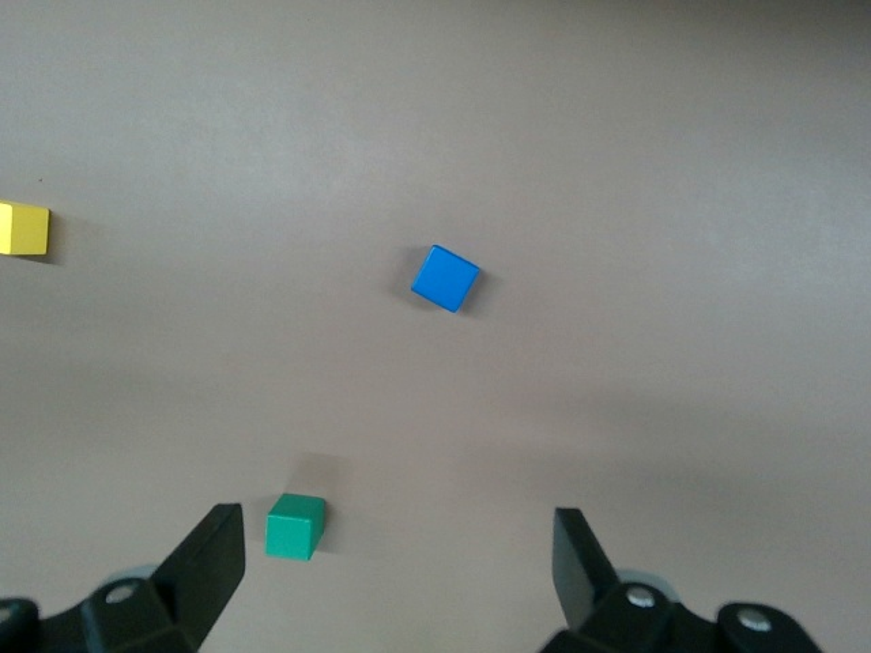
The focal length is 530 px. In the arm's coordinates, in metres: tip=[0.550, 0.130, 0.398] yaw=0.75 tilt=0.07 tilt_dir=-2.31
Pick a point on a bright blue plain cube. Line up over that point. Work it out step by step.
Bright blue plain cube: at (445, 278)
Spot straight below the gripper: (449, 338)
Gap right in the picture ≈ -0.002 m
Gap up in the picture ≈ 0.066 m
Picture right, in the arm's axes = (cos(yaw), sin(yaw)) = (cos(0.75), sin(0.75)) = (0.732, 0.682)
Picture up, in the arm's axes = (-sin(yaw), cos(yaw)) = (-0.682, 0.732)
Move = gap right × picture right + gap up × picture up = -0.002 × (0.732, 0.682) + 0.066 × (-0.682, 0.732) = (-0.046, 0.047) m
New position = tip + move = (0.550, 0.130) + (-0.046, 0.047) = (0.504, 0.177) m
Length of the move = √((-0.046)² + 0.047²) = 0.066 m
Already lined up (within 0.02 m)? 0.066 ≥ 0.02, so no
